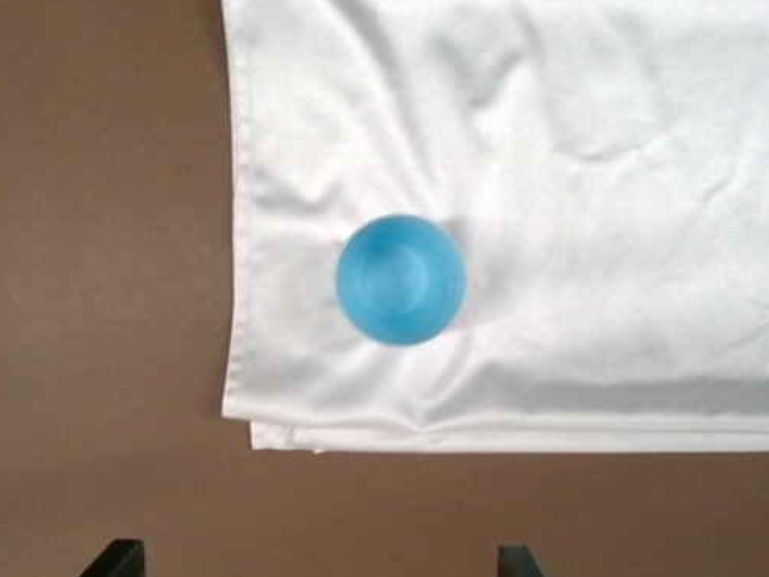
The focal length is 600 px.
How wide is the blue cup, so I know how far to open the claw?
Just about 7.3 cm.
